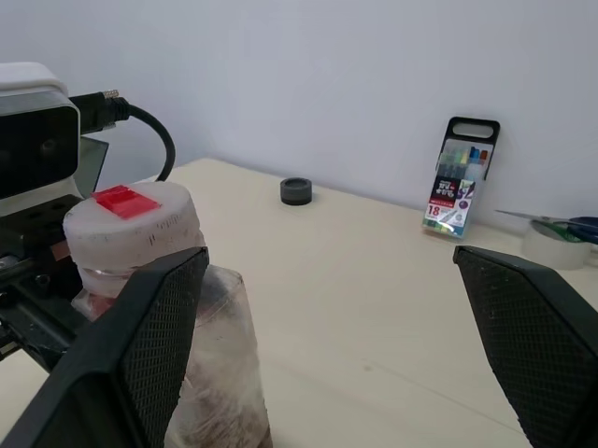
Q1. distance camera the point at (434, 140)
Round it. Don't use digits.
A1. Sixty-three centimetres

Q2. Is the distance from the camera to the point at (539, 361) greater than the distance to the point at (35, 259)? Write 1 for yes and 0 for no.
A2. 0

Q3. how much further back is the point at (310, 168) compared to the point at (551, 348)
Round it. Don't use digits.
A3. Seventy-two centimetres

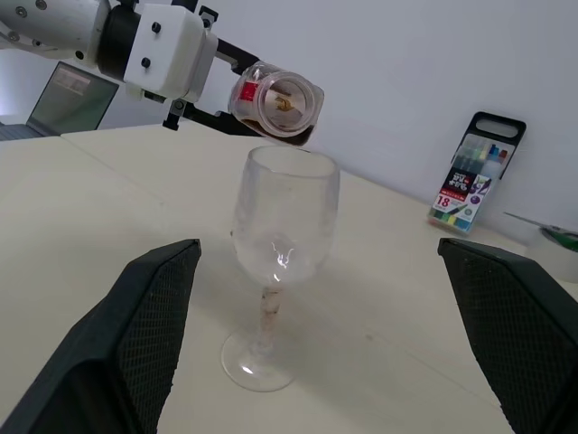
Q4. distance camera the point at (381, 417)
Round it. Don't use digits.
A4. Twenty-six centimetres

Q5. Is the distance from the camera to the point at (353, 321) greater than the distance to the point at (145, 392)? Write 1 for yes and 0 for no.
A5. 1

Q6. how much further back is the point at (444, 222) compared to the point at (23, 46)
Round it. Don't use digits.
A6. Thirty-four centimetres

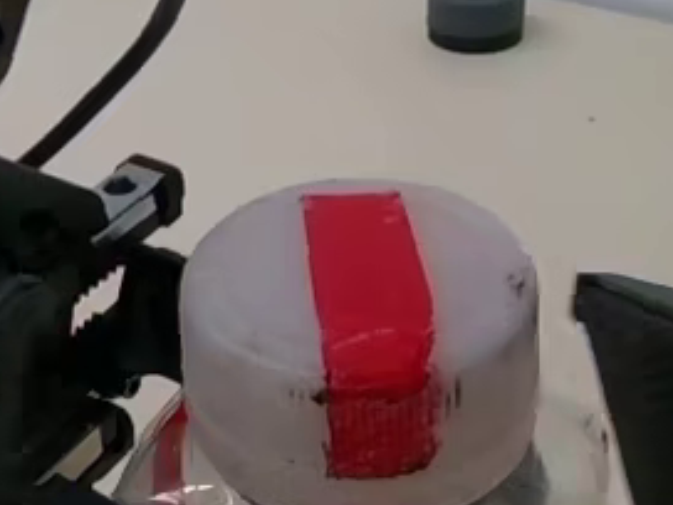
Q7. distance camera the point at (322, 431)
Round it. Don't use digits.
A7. Ten centimetres

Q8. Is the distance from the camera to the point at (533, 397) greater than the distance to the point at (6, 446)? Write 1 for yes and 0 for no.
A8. 1

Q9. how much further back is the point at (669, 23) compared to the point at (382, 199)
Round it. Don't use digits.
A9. Fifty-three centimetres

